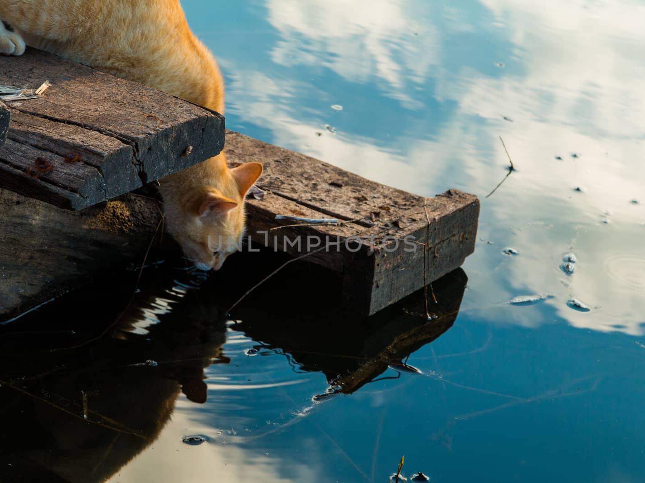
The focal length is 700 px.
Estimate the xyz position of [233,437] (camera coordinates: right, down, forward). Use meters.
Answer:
(-0.33, 0.72, 2.56)

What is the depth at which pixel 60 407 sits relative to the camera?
2529 mm

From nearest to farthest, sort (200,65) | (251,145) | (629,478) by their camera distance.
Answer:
1. (629,478)
2. (200,65)
3. (251,145)

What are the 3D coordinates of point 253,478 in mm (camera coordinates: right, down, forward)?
(-237, 810, 2389)

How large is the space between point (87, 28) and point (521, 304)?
255 cm

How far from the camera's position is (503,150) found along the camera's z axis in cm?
553

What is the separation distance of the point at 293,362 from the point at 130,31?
1.61 meters

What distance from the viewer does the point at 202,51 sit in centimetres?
346

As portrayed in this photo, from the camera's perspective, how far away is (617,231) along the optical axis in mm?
4624

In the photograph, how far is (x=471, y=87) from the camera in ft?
21.6

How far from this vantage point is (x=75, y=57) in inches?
116

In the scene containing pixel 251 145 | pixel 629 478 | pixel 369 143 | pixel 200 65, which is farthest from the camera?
pixel 369 143

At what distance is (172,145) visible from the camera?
95.2 inches

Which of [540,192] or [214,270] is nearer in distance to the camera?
[214,270]

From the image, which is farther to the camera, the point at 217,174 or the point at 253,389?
the point at 217,174

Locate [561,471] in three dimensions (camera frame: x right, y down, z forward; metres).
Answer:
(0.92, 0.89, 2.72)

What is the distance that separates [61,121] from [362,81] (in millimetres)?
4445

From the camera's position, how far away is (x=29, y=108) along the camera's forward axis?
91.8 inches

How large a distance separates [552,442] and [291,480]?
3.70 feet

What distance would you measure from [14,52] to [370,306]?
1.88m

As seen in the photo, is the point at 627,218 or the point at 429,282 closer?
the point at 429,282

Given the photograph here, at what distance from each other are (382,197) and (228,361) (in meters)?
1.33

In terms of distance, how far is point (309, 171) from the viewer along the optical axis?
13.2 feet
